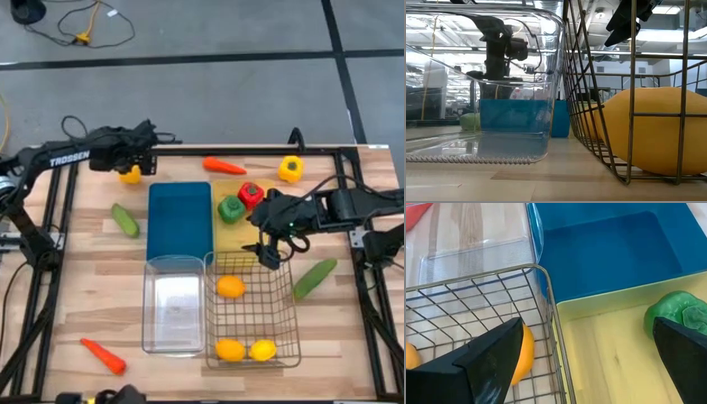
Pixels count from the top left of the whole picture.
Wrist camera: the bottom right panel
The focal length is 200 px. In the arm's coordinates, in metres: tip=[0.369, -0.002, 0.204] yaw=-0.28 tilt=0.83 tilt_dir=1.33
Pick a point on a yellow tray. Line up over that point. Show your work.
Yellow tray: pixel (618, 354)
Where the gripper would land: (581, 370)
Offset right in the picture ≈ 0.055 m
Offset up in the picture ≈ 0.022 m
Picture right, in the arm's axes = (cos(yaw), sin(yaw)) = (cos(-0.28), sin(-0.28)) = (0.961, -0.276)
Picture up, in the arm's axes = (-sin(yaw), cos(yaw)) = (0.276, 0.961)
Move = offset right × picture right + offset up × picture up = 0.055 × (0.961, -0.276) + 0.022 × (0.276, 0.961) = (0.059, 0.006) m
Target = tip + move = (0.369, -0.002) + (0.059, 0.006) = (0.428, 0.004) m
Distance to move = √(0.059² + 0.006²) = 0.059 m
Lined up already (within 0.02 m)? 0.059 ≥ 0.02, so no
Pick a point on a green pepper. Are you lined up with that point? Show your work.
Green pepper: pixel (680, 316)
Where the gripper would land: (581, 370)
Offset right in the picture ≈ 0.119 m
Offset up in the picture ≈ 0.053 m
Picture right, in the arm's axes = (cos(yaw), sin(yaw)) = (cos(-0.28), sin(-0.28)) = (0.961, -0.276)
Picture up, in the arm's axes = (-sin(yaw), cos(yaw)) = (0.276, 0.961)
Move = offset right × picture right + offset up × picture up = 0.119 × (0.961, -0.276) + 0.053 × (0.276, 0.961) = (0.129, 0.018) m
Target = tip + move = (0.369, -0.002) + (0.129, 0.018) = (0.498, 0.016) m
Distance to move = √(0.129² + 0.018²) = 0.130 m
Lined up (within 0.02 m)? 0.130 ≥ 0.02, so no
